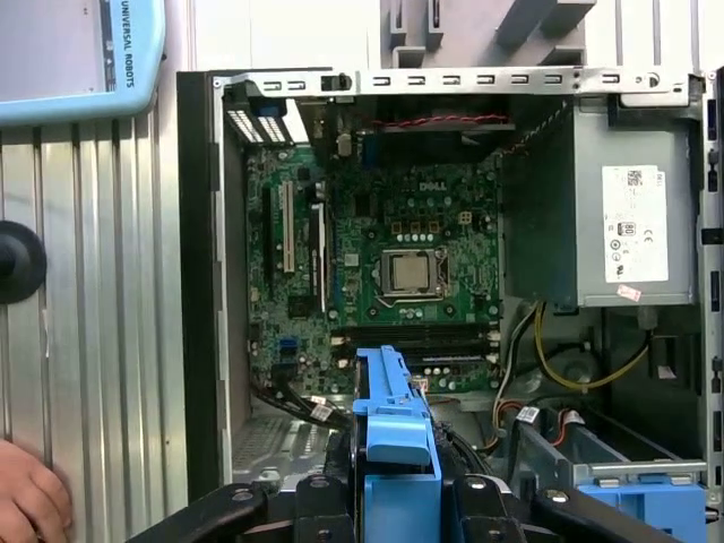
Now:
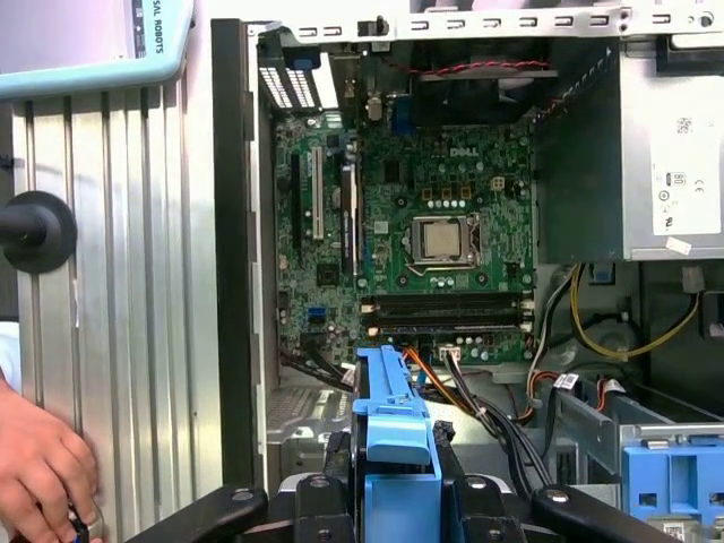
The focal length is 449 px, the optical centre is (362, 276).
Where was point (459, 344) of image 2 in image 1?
[428, 375]
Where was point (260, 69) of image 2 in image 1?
[228, 113]
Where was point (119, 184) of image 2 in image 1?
[89, 214]
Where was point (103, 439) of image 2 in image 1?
[74, 468]
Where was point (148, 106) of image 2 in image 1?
[120, 137]
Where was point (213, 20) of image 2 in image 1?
[178, 73]
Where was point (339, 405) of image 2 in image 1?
[308, 441]
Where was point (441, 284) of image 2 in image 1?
[410, 316]
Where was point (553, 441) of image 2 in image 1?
[517, 470]
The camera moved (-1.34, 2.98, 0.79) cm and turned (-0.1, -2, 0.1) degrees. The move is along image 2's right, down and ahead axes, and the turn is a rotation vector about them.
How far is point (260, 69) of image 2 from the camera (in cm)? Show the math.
Match in image 1: (228, 113)
Lens distortion: small
Without the rotation = (228, 113) rotated by (0.1, 2, -0.1) degrees = (245, 114)
Disparity in y = 114 - 69 = 45 px
Pixels from centre = 114 - 276 = -162 px
Depth = (focal length * move down - pixels from centre * move ahead) / disparity = (449 * 2.98 - (-162) * 0.79) / 45 = (1338.02 - (-127.98)) / 45 = 1466 / 45 = 32.6 cm
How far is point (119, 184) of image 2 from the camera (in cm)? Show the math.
Match in image 1: (89, 214)
Lens distortion: small
Without the rotation = (89, 214) rotated by (0.1, 2, -0.1) degrees = (110, 215)
Disparity in y = 215 - 184 = 31 px
Pixels from centre = 215 - 276 = -61 px
Depth = (focal length * move down - pixels from centre * move ahead) / disparity = (449 * 2.98 - (-61) * 0.79) / 31 = (1338.02 - (-48.19)) / 31 = 1386.21 / 31 = 44.7 cm
